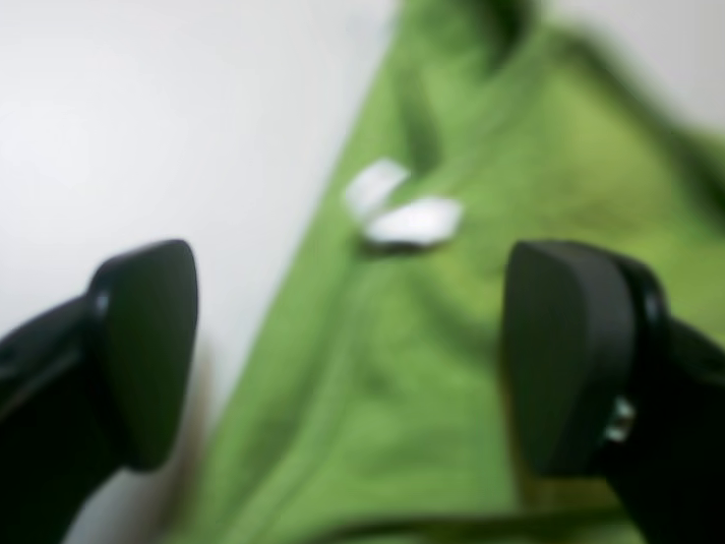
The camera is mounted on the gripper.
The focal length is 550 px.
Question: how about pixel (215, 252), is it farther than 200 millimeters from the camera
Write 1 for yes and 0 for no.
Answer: 0

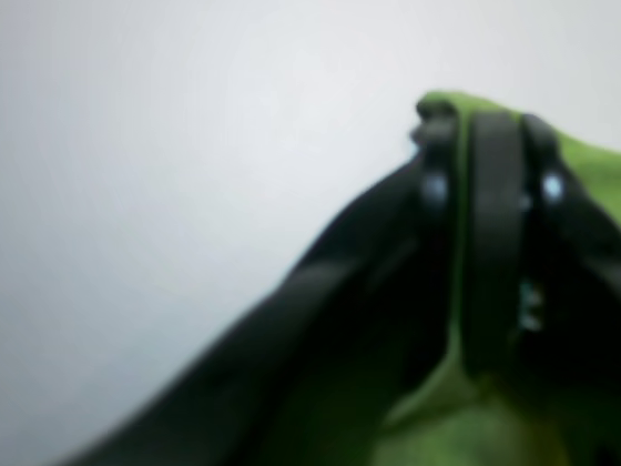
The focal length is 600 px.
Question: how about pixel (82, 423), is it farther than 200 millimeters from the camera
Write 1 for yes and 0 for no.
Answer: 0

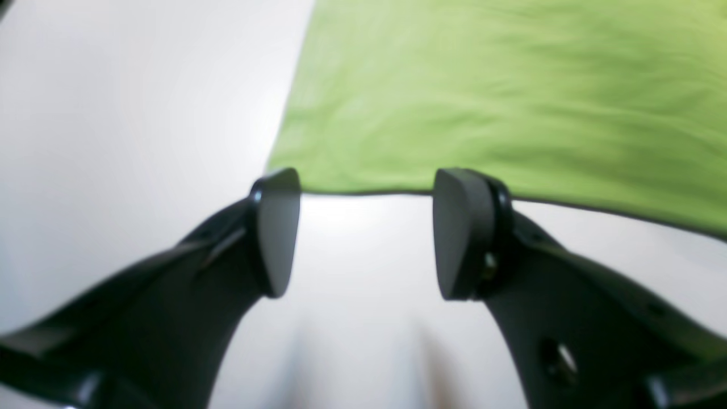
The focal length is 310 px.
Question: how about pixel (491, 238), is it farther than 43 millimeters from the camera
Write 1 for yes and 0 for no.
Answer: 1

